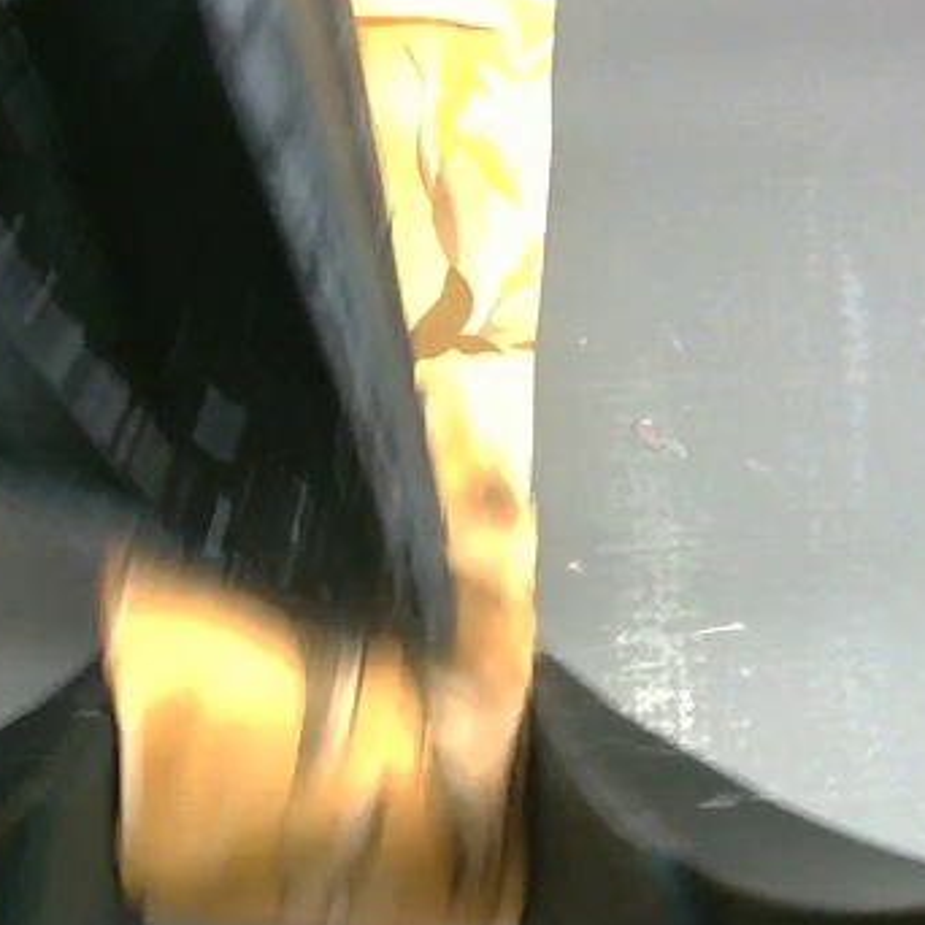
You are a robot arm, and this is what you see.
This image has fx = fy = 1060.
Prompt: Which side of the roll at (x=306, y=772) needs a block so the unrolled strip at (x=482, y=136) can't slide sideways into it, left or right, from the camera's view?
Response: right

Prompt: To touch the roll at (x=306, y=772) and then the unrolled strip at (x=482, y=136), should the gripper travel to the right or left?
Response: right

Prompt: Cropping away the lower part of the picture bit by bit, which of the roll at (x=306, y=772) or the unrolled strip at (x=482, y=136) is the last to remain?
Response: the unrolled strip

